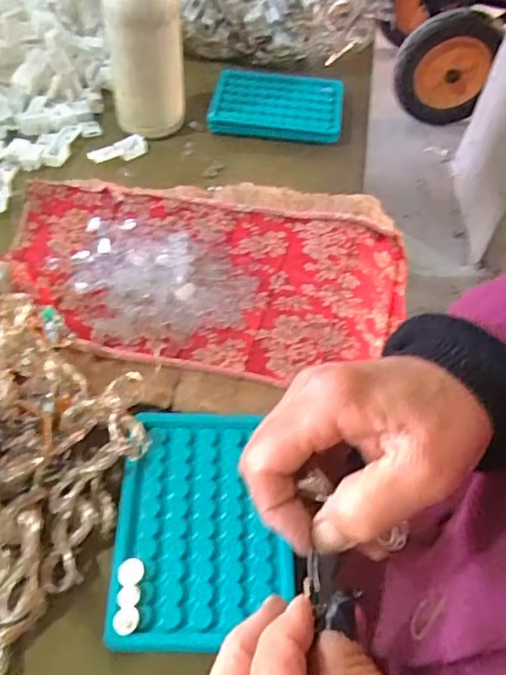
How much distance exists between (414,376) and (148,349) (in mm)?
209

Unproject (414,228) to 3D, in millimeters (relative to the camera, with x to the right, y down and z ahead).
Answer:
(414, -281, 1507)

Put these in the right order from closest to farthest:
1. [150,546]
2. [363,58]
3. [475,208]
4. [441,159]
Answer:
[150,546] → [363,58] → [475,208] → [441,159]

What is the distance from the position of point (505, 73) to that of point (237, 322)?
1.255 m

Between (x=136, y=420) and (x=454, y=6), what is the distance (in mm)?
1773

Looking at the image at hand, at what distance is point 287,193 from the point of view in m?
0.507

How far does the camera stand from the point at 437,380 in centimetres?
25.2

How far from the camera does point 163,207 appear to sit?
492 mm

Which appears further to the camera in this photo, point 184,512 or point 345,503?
point 184,512

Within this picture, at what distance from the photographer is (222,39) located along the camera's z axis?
638mm

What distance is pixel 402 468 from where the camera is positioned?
234 millimetres

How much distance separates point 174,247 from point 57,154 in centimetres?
18.3

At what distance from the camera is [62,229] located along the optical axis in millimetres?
473

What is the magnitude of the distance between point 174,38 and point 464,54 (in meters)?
1.459

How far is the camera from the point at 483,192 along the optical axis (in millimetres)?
1424

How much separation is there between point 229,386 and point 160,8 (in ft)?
1.076

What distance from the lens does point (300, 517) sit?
256mm

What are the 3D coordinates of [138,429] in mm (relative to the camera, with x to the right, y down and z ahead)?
(-71, 57, 349)

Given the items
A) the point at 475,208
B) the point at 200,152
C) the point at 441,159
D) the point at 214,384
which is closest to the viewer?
the point at 214,384

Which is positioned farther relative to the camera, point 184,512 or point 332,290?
point 332,290

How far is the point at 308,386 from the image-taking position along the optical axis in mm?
257

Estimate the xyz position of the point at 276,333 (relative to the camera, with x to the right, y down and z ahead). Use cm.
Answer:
(1.7, -0.3, 41.9)

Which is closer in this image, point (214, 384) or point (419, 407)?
point (419, 407)
